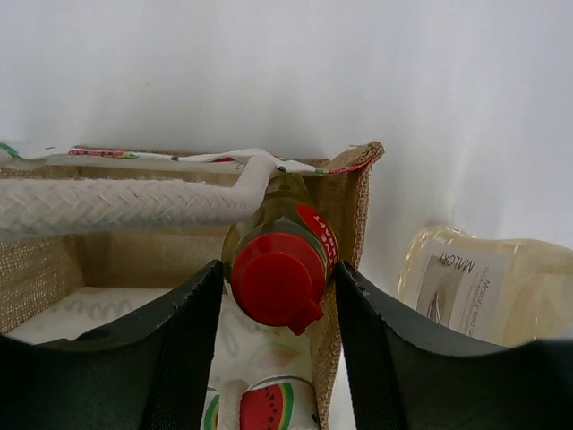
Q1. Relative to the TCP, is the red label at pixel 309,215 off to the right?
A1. Yes

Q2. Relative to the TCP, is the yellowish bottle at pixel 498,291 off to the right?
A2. Yes

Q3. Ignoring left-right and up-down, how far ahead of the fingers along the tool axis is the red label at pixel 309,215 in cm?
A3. 1.0

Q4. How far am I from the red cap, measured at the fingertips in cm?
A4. 4.7

